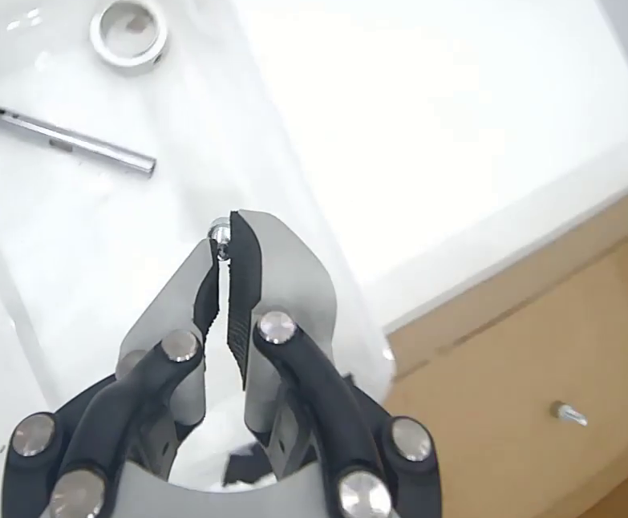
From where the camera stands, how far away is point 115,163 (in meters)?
0.226

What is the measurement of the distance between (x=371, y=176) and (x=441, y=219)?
0.059 m

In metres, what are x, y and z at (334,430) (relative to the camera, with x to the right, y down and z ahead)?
(0.003, 0.030, 0.072)

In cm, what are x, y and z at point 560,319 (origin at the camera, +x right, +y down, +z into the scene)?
(17.9, 4.6, 32.5)

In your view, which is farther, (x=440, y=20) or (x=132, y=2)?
(x=440, y=20)

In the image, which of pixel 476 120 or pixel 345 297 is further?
pixel 476 120

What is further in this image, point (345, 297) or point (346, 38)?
point (346, 38)

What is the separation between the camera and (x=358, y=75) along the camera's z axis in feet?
0.912

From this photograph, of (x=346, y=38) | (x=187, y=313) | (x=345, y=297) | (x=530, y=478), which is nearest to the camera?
(x=187, y=313)

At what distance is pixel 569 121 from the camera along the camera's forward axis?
32.5cm

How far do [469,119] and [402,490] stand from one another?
0.950 ft

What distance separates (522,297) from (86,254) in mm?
262

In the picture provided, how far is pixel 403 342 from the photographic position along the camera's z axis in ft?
0.836

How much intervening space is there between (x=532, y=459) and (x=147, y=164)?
0.343 metres

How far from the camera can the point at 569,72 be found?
0.325 metres

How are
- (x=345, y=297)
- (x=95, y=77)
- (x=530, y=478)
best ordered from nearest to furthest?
(x=345, y=297) → (x=95, y=77) → (x=530, y=478)

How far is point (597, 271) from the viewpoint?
1.096 feet

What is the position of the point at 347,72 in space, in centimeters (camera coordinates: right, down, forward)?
(2.4, -13.1, 27.6)

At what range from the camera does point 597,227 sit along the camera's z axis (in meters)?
0.296

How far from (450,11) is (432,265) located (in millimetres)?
195

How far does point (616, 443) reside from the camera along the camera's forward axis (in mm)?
344

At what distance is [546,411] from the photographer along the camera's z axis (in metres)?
0.324

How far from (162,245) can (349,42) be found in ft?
0.651
